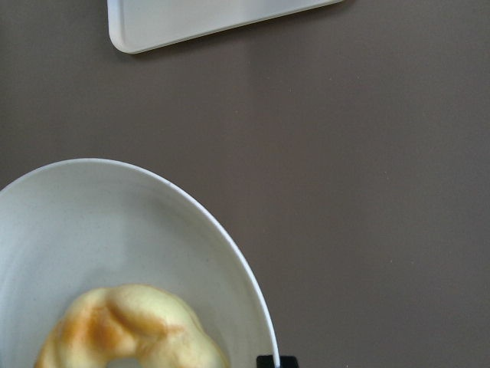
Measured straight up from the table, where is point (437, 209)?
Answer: about 0 millimeters
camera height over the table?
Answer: about 355 millimeters
